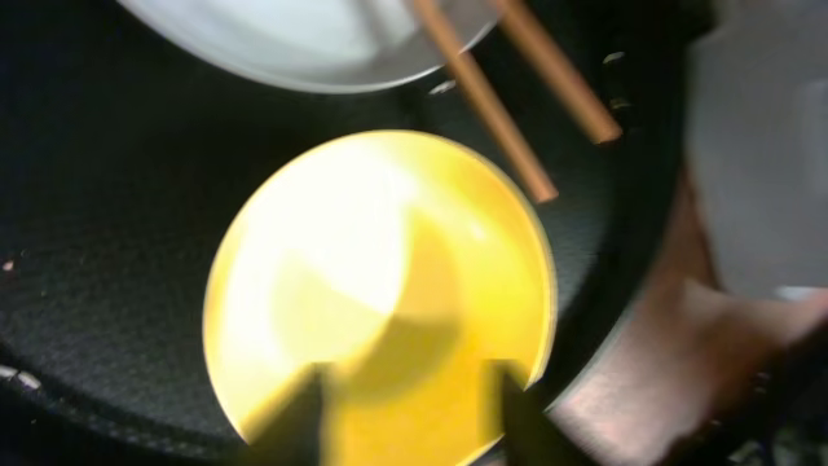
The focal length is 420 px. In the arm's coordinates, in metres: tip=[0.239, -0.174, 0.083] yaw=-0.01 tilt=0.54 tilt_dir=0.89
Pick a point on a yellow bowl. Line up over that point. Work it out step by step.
Yellow bowl: at (383, 277)
Where the gripper would land: (341, 306)
Gap right in the image: about 0.018 m
Gap up in the image: about 0.011 m
Image right, in the arm's axes = (cos(yaw), sin(yaw)) = (cos(-0.01), sin(-0.01)) = (1.000, -0.010)
Image up, in the arm's axes = (-sin(yaw), cos(yaw)) = (0.010, 1.000)
Move = gap right * image right + gap up * image up = 0.018 * (1.000, -0.010) + 0.011 * (0.010, 1.000) = (0.018, 0.011) m
New position = tip + move = (0.239, -0.174) + (0.018, 0.011) = (0.257, -0.163) m
Distance to move = sqrt(0.018^2 + 0.011^2) = 0.021 m
Already lined up (within 0.02 m)? 0.021 >= 0.02, so no
